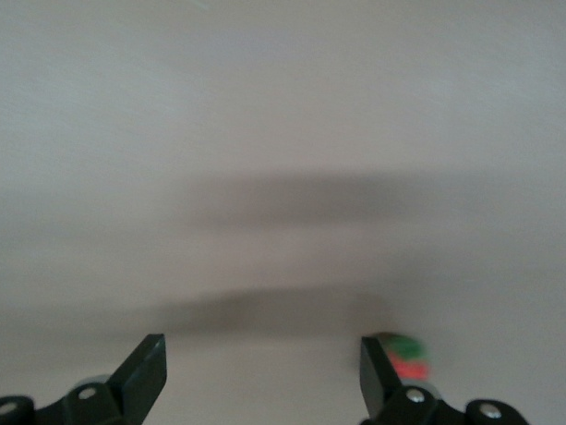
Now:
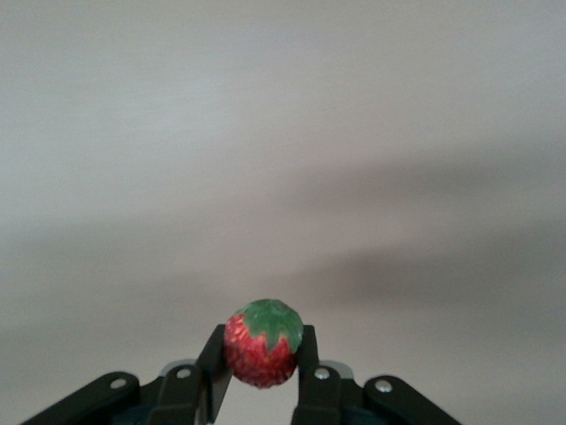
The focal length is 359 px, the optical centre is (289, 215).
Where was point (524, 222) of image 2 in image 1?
[388, 316]
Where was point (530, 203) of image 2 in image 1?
[394, 298]
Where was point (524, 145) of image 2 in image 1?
[393, 243]
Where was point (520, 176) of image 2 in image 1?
[387, 271]
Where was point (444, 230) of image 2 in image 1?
[312, 320]
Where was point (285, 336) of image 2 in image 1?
moved
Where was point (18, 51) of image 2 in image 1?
out of view
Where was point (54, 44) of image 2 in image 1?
out of view
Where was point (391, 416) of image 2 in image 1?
on the gripper
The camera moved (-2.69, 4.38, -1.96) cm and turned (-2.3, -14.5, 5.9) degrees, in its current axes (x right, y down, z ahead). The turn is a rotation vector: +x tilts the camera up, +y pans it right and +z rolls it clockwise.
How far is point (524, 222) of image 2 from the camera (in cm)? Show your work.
Same point in image 1: (388, 316)
Lens distortion: small
Corrected for the turn = (388, 316) rotated by (2.3, 14.5, -5.9) degrees = (504, 294)
Disparity in y = 294 − 222 = 72 px
Pixels from centre = 294 − 215 = 79 px
Depth = (focal length × move down − pixels from centre × move ahead) ÷ disparity = (359 × 4.38 − 79 × (-1.96)) ÷ 72 = (1572.42 − (-154.84)) ÷ 72 = 1727.26 ÷ 72 = 24.0 cm
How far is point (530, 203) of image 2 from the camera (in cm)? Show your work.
Same point in image 1: (394, 298)
Lens distortion: small
Corrected for the turn = (394, 298) rotated by (2.3, 14.5, -5.9) degrees = (510, 274)
Disparity in y = 274 − 203 = 71 px
Pixels from centre = 274 − 215 = 59 px
Depth = (focal length × move down − pixels from centre × move ahead) ÷ disparity = (359 × 4.38 − 59 × (-1.96)) ÷ 71 = (1572.42 − (-115.64)) ÷ 71 = 1688.06 ÷ 71 = 23.8 cm
